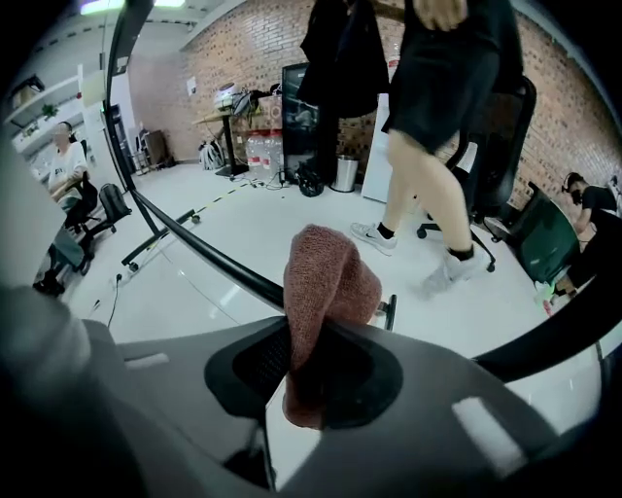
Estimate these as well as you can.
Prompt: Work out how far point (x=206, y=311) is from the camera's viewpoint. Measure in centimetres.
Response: Its depth is about 45.4 centimetres.

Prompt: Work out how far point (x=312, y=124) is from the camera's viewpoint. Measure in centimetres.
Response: Its depth is about 91.5 centimetres.

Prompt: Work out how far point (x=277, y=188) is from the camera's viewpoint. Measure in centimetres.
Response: Its depth is about 123.3 centimetres.

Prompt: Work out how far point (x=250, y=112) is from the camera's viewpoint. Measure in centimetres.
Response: Its depth is about 101.7 centimetres.

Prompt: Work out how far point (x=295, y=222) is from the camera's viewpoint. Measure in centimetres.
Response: Its depth is about 86.1 centimetres.

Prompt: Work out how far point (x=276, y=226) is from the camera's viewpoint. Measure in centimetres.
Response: Its depth is about 83.0 centimetres.

